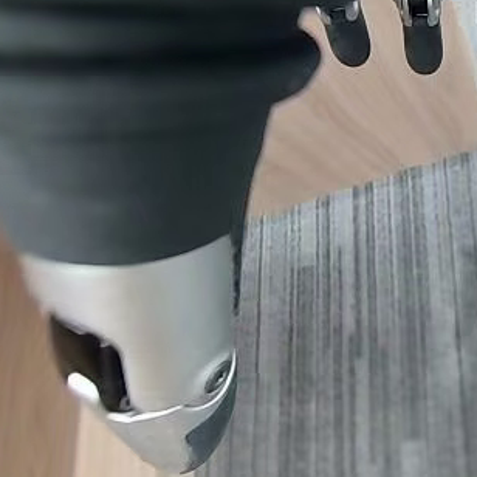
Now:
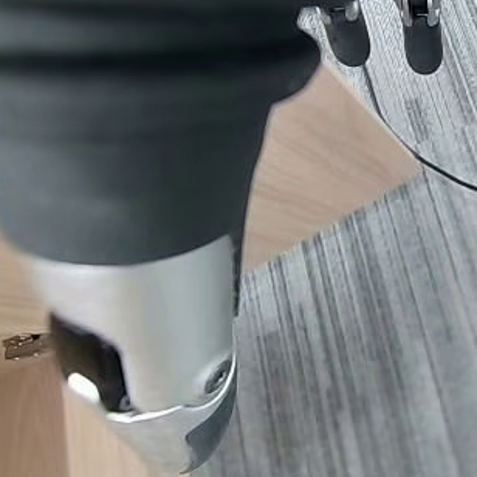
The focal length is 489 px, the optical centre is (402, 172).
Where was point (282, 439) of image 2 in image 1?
[295, 371]
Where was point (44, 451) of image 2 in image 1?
hidden
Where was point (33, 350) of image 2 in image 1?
hidden
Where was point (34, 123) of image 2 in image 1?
on the gripper
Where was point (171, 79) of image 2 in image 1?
on the gripper
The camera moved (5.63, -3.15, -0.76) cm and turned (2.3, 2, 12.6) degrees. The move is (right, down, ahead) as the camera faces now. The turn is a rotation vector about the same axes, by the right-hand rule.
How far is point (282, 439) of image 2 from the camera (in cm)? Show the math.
In image 1: (295, 371)
Lens distortion: small
Corrected for the turn = (295, 371) rotated by (-2.3, -2, -12.6) degrees = (324, 417)
Disparity in x = 324 - 282 = 42 px
Pixels from centre = 324 - 402 = -78 px
Depth = (focal length * move right - pixels from centre * move ahead) / disparity = (489 * 5.63 - (-78) * (-0.76)) / 42 = (2753.07 - 59.28) / 42 = 2693.79 / 42 = 64.1 cm
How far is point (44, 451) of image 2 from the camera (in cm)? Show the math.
In image 1: hidden, so can't triangulate
Depth by eye: about 63.0 cm
